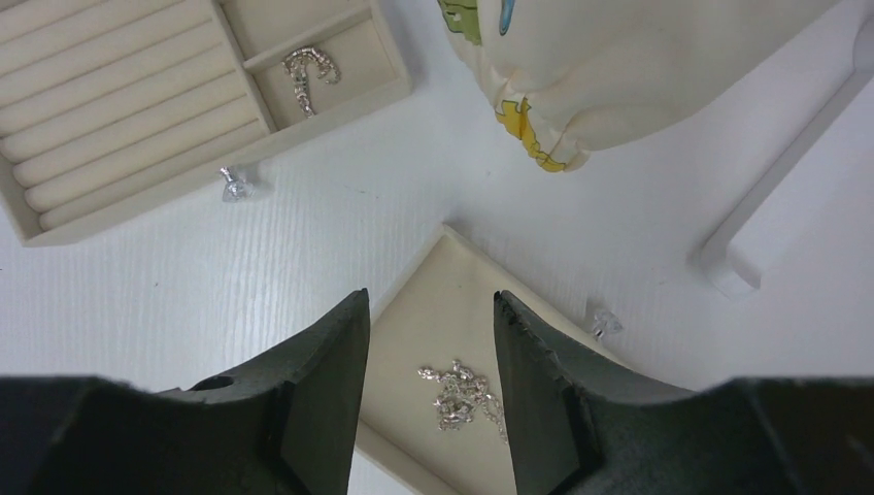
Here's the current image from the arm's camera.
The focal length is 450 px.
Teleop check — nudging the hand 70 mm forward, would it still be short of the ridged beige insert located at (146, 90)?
yes
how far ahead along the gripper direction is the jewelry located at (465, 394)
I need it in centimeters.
Something like 2.2 cm.
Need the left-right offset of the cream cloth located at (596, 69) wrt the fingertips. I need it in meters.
My estimate is 0.039 m to the right.
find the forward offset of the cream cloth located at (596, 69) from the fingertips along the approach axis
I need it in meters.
Around 0.016 m forward.
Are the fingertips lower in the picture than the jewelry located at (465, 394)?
No.
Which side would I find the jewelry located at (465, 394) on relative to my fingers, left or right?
Going by the photo, right.
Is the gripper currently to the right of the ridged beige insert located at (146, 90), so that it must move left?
yes
